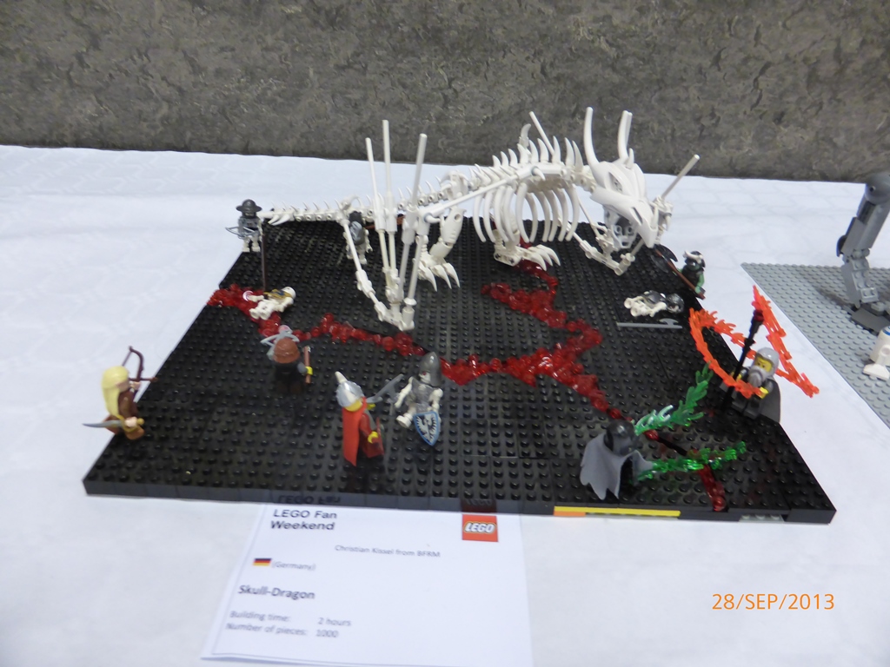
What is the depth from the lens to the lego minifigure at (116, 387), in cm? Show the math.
Edges: (138, 351), (113, 433)
Actual size parallel to the image plane ≈ 4.7 cm
Size in pixels = sqrt((138 - 113)^2 + (433 - 351)^2) = 86 px
Focal length ≈ 620 px
Distance = focal length * actual size / size in pixels = 620 * 4.7 / 86 = 33.9 cm
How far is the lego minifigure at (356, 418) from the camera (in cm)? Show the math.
Edges: (339, 371), (353, 465)
Actual size parallel to the image plane ≈ 5.0 cm
Size in pixels = sqrt((353 - 339)^2 + (465 - 371)^2) = 95 px
Distance = focal length * actual size / size in pixels = 620 * 5.0 / 95 = 32.6 cm
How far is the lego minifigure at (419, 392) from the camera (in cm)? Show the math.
Edges: (429, 352), (429, 445)
Actual size parallel to the image plane ≈ 5.2 cm
Size in pixels = 445 - 352 = 93 px
Distance = focal length * actual size / size in pixels = 620 * 5.2 / 93 = 34.7 cm
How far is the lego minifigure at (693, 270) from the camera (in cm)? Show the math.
Edges: (698, 251), (697, 294)
Actual size parallel to the image plane ≈ 3.5 cm
Size in pixels = sqrt((698 - 697)^2 + (294 - 251)^2) = 43 px
Distance = focal length * actual size / size in pixels = 620 * 3.5 / 43 = 50.5 cm
